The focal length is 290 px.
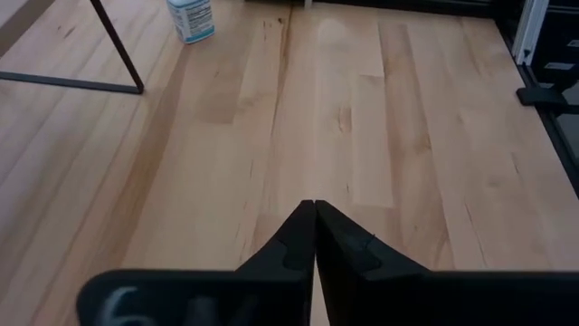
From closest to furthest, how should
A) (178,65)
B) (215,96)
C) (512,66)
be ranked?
(215,96), (178,65), (512,66)

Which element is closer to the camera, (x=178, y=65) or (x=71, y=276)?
(x=71, y=276)

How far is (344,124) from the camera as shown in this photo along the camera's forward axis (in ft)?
1.13

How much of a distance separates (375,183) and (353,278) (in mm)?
252

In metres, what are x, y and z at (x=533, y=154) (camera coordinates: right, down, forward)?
(0.280, -0.013, 0.335)

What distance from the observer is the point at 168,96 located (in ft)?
1.17

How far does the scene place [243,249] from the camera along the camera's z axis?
0.26m

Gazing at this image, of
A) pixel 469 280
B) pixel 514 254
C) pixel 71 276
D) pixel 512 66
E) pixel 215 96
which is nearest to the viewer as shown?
pixel 469 280

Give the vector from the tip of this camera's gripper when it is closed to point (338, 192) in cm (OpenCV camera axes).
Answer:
(3.8, 0.8, 18.8)

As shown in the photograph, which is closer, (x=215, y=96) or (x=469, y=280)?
(x=469, y=280)

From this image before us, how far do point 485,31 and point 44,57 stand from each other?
0.64 m

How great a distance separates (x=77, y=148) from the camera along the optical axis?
0.31 m

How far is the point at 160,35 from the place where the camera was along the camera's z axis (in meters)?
0.41

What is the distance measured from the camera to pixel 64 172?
0.29m

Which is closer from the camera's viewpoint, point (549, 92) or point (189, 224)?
point (189, 224)

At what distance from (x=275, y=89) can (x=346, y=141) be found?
113 mm

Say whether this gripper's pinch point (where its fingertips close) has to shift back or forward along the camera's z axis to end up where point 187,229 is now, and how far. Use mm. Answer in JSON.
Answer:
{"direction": "forward", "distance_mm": 161}

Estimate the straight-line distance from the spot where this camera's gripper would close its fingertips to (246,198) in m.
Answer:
0.19

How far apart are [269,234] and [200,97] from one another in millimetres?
192

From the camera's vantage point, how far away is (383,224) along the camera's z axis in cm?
28.3

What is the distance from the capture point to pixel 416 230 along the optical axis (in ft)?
0.92

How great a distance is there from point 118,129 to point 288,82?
20.6cm

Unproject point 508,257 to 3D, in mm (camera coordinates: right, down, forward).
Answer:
(203, 86, 271)

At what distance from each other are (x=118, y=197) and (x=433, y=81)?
0.40 meters

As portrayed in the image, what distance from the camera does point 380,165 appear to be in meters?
0.32

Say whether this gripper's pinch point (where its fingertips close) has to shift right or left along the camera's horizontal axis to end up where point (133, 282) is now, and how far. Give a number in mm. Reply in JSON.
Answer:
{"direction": "left", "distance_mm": 28}

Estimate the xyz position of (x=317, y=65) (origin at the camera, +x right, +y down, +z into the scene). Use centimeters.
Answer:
(3.5, -13.5, 39.6)
